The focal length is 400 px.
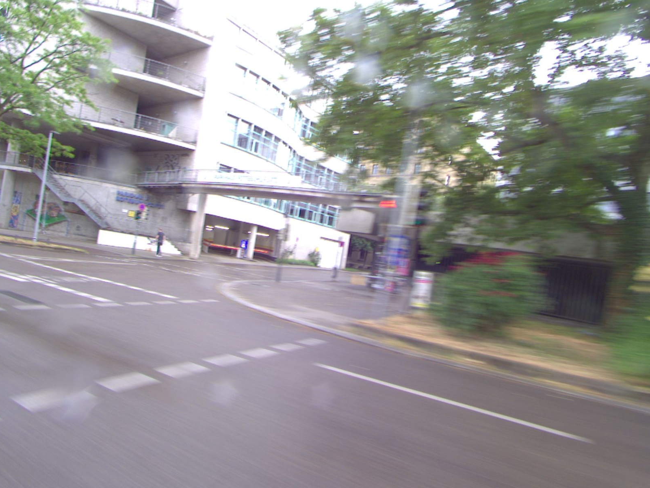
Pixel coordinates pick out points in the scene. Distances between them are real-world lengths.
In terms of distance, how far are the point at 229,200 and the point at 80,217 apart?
11.8m

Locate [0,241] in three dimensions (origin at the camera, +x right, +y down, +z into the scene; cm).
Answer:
(-1656, -11, 1980)

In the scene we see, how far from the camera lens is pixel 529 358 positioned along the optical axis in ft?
23.7

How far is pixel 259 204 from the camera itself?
3821 cm

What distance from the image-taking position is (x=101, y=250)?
23847mm

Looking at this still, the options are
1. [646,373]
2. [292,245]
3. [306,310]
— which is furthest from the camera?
[292,245]

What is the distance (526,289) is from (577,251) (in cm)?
1149

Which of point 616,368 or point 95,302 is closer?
point 616,368

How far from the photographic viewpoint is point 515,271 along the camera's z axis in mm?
8079

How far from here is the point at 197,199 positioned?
33.0 m

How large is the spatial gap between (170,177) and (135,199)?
12.3 ft

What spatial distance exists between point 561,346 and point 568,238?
10431mm

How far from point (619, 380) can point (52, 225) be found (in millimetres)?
36408

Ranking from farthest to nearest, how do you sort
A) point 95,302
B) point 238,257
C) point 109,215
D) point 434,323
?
point 238,257
point 109,215
point 434,323
point 95,302

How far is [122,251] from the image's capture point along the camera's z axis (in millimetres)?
25700

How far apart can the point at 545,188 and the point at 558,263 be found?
10.4 meters

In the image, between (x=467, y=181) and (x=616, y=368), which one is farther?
(x=467, y=181)

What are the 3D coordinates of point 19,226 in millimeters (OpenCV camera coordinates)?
(-24960, -1380, 31772)

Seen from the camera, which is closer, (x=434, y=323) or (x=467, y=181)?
(x=434, y=323)

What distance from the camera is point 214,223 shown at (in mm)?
48449

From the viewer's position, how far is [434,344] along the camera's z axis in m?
7.41

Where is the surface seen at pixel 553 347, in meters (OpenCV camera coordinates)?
(4.89, 2.14, 8.75)

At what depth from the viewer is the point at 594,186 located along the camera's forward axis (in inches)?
506
